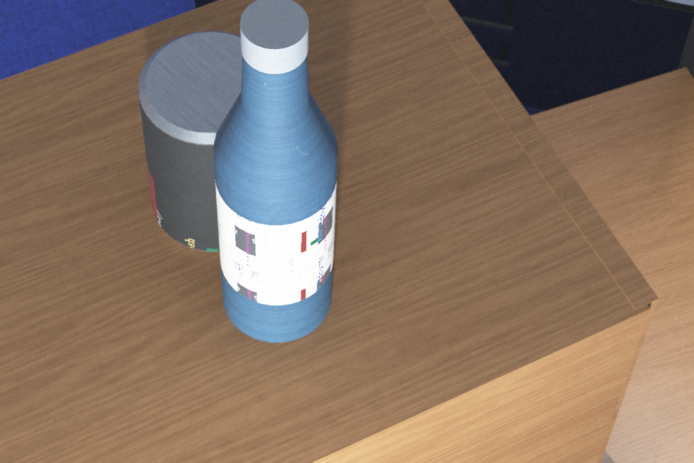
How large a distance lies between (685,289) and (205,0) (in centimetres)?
104.0

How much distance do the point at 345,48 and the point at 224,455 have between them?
0.28 meters

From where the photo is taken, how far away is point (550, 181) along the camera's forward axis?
988 mm

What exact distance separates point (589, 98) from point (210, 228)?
2.869 ft

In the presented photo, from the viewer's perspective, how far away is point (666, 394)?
1.55m

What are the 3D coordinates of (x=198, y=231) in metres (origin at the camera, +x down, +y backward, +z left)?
(0.000, -0.935, 0.081)

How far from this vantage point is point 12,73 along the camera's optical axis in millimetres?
2593

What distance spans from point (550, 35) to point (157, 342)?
138.3 cm

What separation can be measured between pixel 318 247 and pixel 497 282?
5.25 inches

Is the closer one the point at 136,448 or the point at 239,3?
the point at 136,448

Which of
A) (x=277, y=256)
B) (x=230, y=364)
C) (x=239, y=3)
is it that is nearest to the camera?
(x=277, y=256)

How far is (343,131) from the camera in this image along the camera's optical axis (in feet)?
3.29

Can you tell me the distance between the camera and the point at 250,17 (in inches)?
29.52

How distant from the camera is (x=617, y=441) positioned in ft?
5.00

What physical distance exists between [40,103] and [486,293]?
0.29 m

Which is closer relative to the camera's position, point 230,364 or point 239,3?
point 230,364

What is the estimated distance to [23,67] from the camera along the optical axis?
260.0cm

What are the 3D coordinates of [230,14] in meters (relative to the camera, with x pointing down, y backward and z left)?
(-0.133, -1.050, 0.071)

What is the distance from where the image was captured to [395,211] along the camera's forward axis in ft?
3.20

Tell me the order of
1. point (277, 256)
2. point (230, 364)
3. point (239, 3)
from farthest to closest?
point (239, 3) > point (230, 364) > point (277, 256)

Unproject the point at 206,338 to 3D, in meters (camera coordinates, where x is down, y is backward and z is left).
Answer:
(0.058, -0.926, 0.076)

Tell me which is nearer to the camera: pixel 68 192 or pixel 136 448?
pixel 136 448

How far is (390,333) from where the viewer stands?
0.93 m
